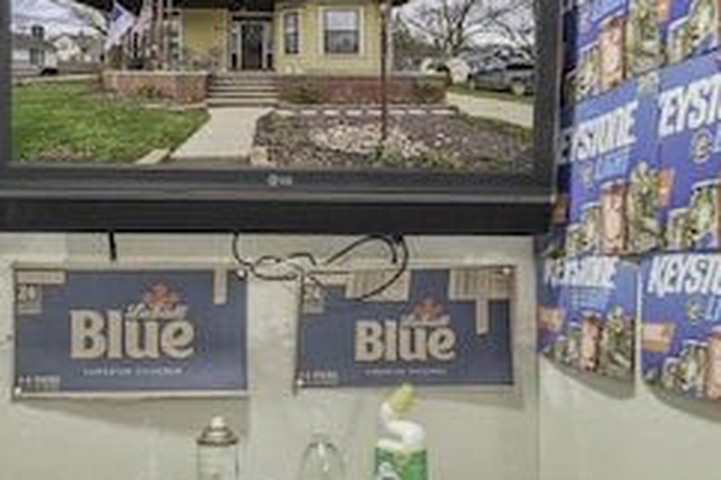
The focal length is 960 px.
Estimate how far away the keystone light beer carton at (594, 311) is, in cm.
166.0
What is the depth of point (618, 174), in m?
1.562
